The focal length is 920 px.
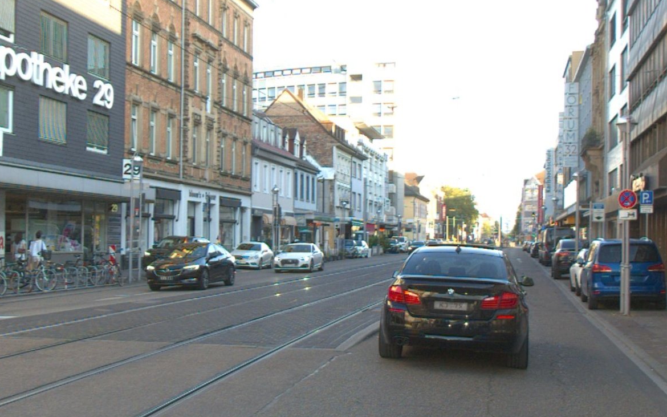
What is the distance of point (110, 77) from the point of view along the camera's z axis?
39698 millimetres

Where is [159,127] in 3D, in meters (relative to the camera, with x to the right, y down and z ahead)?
(-8.66, -3.86, 45.51)

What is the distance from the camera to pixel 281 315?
1820 centimetres

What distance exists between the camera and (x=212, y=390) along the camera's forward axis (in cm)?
923

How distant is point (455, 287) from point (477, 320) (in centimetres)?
44

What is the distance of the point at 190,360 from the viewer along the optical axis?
441 inches

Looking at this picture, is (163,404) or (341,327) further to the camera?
(341,327)

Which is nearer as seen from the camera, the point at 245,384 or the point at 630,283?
the point at 245,384

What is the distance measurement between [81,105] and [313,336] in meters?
25.2

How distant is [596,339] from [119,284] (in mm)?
19550

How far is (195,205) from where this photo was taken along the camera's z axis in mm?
51330

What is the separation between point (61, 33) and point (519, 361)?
2856 centimetres

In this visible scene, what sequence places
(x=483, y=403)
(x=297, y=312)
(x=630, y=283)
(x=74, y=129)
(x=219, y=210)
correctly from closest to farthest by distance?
1. (x=483, y=403)
2. (x=297, y=312)
3. (x=630, y=283)
4. (x=74, y=129)
5. (x=219, y=210)

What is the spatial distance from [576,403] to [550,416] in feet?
2.89

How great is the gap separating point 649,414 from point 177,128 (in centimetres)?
4099

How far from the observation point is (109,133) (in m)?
39.6

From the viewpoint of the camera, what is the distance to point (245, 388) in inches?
364

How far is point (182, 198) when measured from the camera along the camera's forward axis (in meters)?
48.4

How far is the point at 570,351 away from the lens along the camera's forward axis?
46.4 ft

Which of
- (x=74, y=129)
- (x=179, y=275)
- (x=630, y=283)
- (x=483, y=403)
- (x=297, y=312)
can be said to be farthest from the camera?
(x=74, y=129)

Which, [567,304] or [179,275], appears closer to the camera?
[567,304]

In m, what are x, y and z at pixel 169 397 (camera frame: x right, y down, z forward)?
(-1.57, 1.72, 8.69)

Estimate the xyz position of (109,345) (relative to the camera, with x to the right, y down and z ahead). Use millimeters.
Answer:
(-3126, 1823, 12651)
